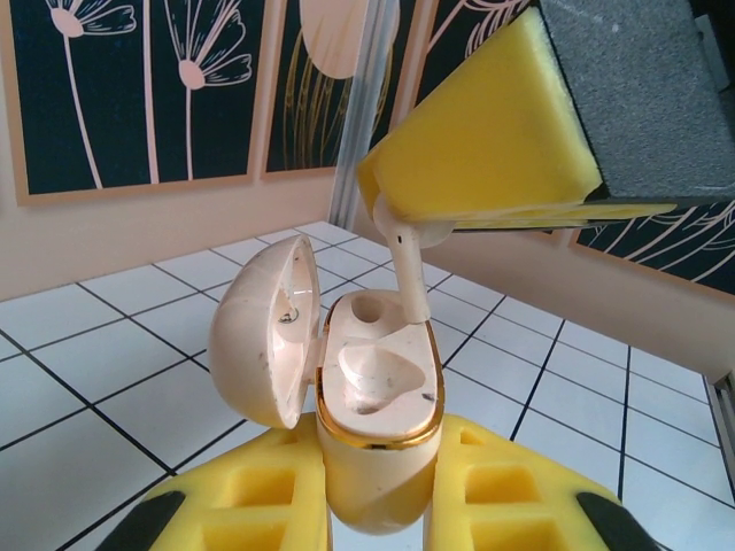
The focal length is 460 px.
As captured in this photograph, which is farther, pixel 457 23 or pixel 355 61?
pixel 355 61

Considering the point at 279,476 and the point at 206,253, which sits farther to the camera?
the point at 206,253

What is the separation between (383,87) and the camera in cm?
86.4

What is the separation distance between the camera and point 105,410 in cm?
36.9

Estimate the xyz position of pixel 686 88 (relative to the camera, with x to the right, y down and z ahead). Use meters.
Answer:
(0.059, -0.035, 0.082)

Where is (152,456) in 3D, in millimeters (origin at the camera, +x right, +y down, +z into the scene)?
(-161, 135, 340)

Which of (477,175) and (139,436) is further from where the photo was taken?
(139,436)

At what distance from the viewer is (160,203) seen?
594 millimetres

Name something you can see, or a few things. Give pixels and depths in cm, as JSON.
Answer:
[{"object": "empty sockets", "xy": [374, 370], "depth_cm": 8.4}, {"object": "charging case", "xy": [379, 452], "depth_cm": 7.1}]

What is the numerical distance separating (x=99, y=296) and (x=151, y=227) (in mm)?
120

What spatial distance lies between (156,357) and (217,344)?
16.19 inches

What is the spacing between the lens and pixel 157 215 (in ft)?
1.960

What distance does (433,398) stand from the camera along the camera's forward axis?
0.255ft

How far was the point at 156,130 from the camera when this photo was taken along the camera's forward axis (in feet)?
1.808

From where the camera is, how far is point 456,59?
787 mm

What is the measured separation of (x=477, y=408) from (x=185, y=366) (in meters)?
0.300

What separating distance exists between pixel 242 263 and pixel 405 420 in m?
0.636

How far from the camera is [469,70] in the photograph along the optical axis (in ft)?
0.260
